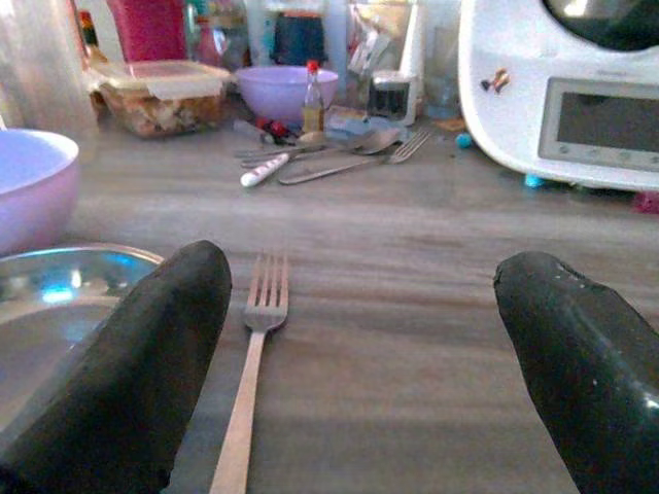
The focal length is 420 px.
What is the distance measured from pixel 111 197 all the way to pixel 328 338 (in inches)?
9.67

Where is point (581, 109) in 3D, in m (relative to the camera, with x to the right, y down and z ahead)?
(0.228, -0.119, 0.375)

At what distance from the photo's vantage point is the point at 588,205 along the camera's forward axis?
37.1 centimetres

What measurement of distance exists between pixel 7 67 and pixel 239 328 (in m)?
0.338

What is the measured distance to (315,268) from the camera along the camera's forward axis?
0.271 meters

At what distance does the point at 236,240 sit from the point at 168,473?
9.26 inches

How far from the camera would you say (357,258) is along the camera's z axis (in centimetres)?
28.2

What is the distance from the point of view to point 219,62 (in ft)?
2.188

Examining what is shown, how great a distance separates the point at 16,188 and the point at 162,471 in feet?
0.655

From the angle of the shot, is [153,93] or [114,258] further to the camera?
[153,93]

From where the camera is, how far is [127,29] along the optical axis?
1.937ft

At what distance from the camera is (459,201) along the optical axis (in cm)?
37.3

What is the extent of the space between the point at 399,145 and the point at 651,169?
0.804 feet

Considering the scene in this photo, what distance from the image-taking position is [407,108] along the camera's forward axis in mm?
571

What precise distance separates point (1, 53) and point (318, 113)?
1.003 feet

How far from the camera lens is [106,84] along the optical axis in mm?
457

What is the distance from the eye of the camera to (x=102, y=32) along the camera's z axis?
0.629 meters

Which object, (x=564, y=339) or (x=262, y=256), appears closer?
(x=564, y=339)

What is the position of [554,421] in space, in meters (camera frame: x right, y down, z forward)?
(0.041, 0.033, 0.075)

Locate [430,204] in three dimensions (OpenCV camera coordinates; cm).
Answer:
(8.9, -3.2, 36.5)

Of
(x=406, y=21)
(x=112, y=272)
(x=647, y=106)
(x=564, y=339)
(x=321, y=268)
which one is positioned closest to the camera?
(x=564, y=339)

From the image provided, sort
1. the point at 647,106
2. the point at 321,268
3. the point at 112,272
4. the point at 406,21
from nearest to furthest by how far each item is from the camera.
1. the point at 112,272
2. the point at 321,268
3. the point at 647,106
4. the point at 406,21
